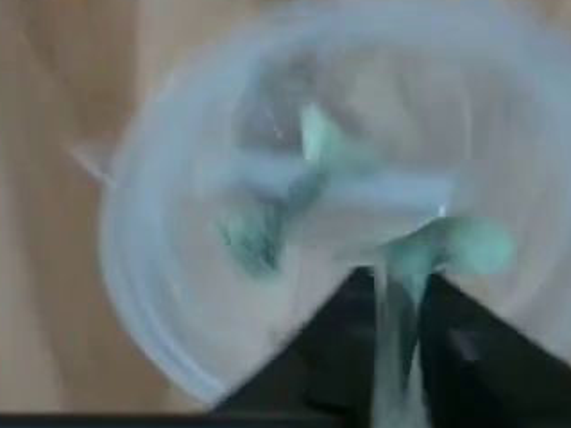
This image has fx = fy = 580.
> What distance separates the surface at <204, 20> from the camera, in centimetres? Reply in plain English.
The estimated depth of the surface at <204, 20> from the camera is 14.3 centimetres.
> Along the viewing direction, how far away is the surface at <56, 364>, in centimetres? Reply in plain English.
From where the picture was taken, the surface at <56, 364> is about 20.3 centimetres away.
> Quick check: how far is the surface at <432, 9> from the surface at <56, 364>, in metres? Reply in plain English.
The segment joining the surface at <432, 9> and the surface at <56, 364> has a length of 0.163 metres.
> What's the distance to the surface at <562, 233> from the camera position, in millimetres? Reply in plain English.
From the viewpoint of this photo, the surface at <562, 233> is 177 millimetres away.
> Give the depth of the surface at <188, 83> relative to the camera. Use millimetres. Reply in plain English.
Along the camera's viewing axis, the surface at <188, 83> is 151 millimetres out.
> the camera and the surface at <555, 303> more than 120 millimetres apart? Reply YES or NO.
YES
